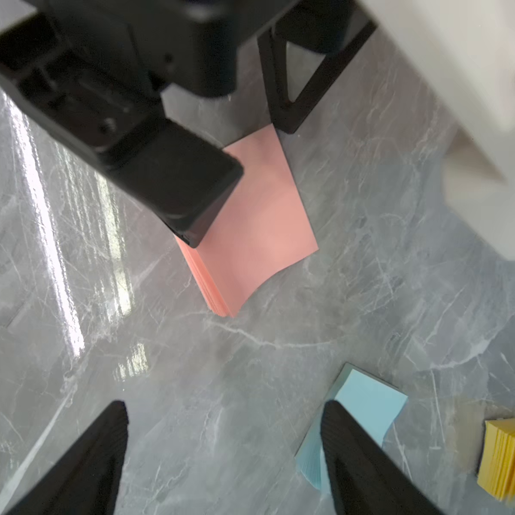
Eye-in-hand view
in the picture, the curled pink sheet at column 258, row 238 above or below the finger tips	above
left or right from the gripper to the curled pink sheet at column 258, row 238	right
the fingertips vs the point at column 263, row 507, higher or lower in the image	higher
